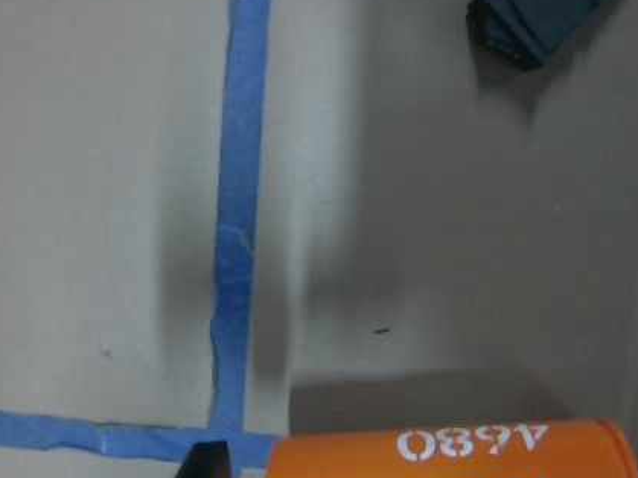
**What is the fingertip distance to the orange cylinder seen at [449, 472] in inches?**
0.4 inches

